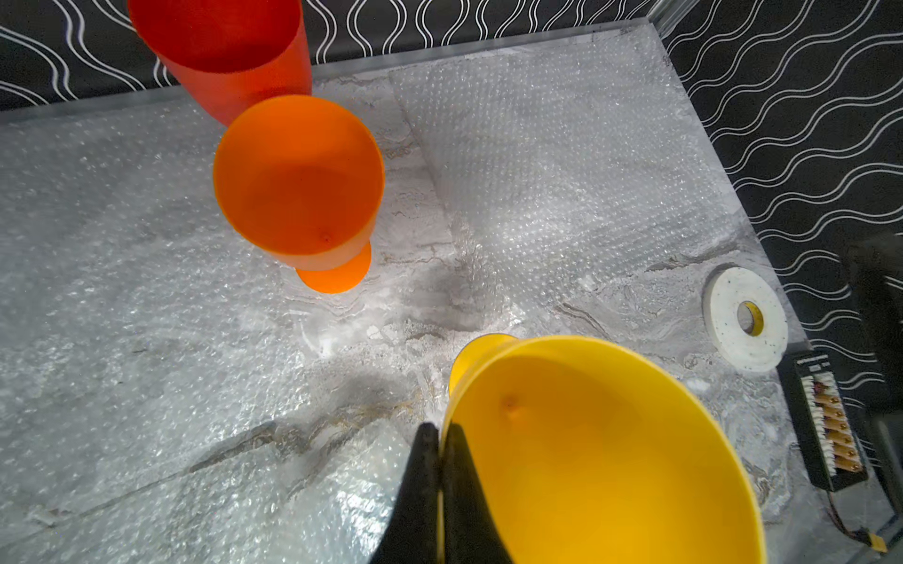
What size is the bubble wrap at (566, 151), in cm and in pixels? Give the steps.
Physical size ≈ 30.5 cm
Edge pixels: (529, 46), (612, 278)
Size in the image = √((612 − 529)² + (278 − 46)²) = 246 px
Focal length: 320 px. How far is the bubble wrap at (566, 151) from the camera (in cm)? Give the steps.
Distance = focal length × physical size ÷ size in the image = 320 × 30.5 ÷ 246 = 39.7 cm
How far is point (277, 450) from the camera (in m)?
0.273
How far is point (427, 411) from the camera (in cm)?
30.7
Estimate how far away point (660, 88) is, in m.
0.461
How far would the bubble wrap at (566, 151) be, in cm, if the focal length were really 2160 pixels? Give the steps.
Distance = focal length × physical size ÷ size in the image = 2160 × 30.5 ÷ 246 = 267.8 cm
